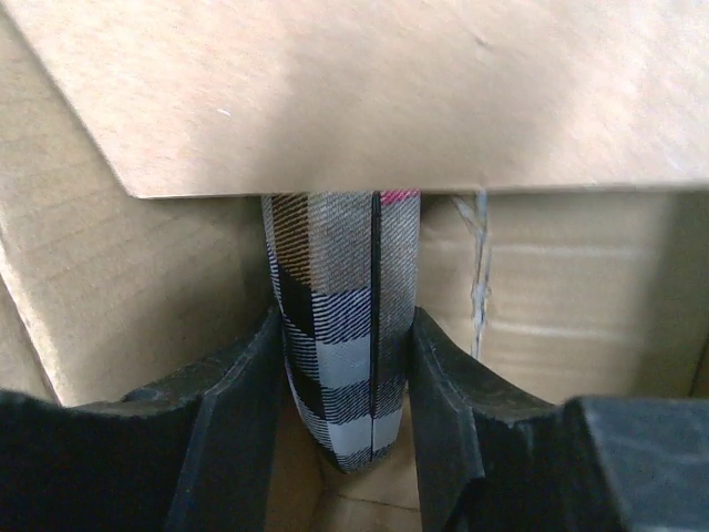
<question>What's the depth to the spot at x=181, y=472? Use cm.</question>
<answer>6.2 cm.</answer>
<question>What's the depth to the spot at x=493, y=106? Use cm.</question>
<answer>8.1 cm.</answer>
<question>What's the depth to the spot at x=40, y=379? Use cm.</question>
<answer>9.2 cm.</answer>
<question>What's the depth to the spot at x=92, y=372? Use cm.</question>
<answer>10.1 cm.</answer>
